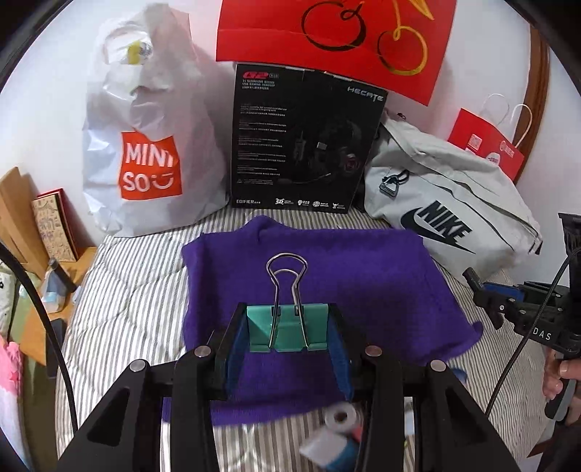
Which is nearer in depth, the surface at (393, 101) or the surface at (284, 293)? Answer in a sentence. The closer one is the surface at (284, 293).
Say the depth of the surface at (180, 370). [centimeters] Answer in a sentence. It's about 6.2cm away.
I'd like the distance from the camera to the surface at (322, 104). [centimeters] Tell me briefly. 24.7cm from the camera.
